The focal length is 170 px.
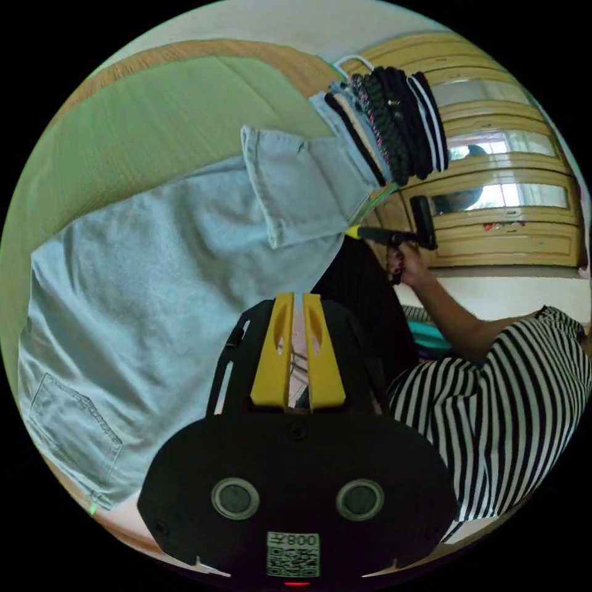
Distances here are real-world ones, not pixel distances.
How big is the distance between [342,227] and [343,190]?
165 millimetres

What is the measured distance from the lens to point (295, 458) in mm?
40

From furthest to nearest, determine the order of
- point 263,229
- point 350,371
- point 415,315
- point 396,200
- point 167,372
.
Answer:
point 396,200
point 415,315
point 263,229
point 167,372
point 350,371

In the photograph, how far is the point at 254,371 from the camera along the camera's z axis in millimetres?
72

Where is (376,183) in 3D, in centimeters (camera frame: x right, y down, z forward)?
(31.0, -47.1, 56.0)

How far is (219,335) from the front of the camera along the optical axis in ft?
0.86

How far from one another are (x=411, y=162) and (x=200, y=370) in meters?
0.88

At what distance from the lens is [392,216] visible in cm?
142.8

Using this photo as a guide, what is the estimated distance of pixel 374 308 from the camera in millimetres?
428

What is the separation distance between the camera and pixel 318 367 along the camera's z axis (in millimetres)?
75

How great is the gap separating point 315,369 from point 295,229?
1.058ft

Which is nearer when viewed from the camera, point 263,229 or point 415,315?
point 263,229

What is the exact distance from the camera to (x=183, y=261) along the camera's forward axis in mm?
228

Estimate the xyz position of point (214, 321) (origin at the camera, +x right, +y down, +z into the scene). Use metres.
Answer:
(-0.133, 0.032, 0.256)

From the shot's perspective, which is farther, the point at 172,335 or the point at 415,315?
the point at 415,315

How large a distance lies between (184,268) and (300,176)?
340 mm

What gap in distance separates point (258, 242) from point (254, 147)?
0.723ft

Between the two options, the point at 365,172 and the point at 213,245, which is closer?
the point at 213,245

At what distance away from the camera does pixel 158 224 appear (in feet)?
0.65

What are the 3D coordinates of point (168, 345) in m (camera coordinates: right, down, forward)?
(-0.207, 0.069, 0.226)

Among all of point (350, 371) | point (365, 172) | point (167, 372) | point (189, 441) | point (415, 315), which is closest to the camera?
point (189, 441)

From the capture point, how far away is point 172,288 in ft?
0.73

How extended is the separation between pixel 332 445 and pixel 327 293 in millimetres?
414
